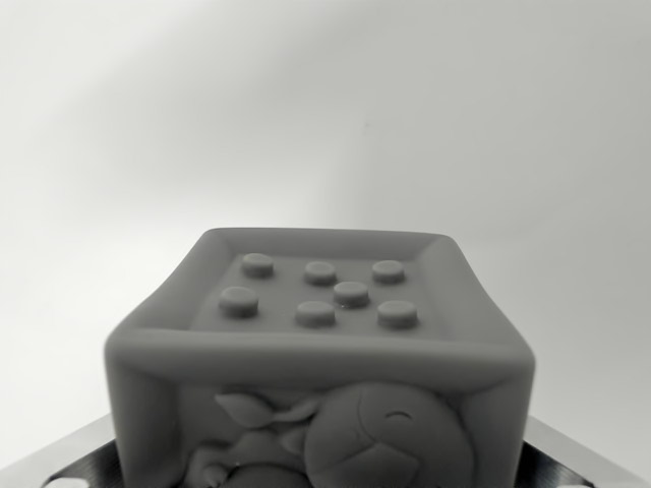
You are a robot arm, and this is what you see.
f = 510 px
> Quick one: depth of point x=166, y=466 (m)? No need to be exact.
0.08 meters
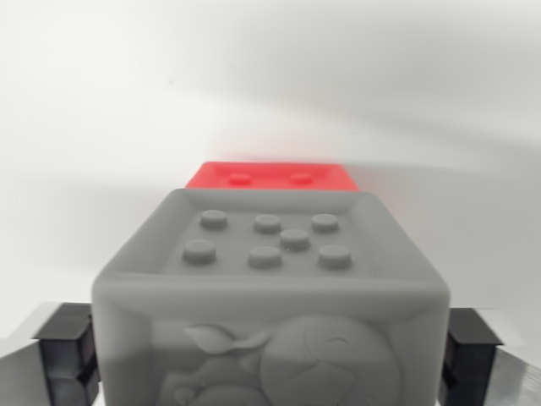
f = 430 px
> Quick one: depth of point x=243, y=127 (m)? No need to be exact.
0.17 meters
